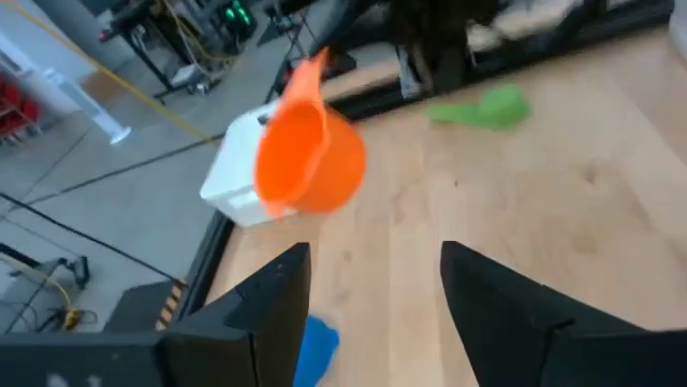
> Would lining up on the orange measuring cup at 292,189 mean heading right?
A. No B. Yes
A
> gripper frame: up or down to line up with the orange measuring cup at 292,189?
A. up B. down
B
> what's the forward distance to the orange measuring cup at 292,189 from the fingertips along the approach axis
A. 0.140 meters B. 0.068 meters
A
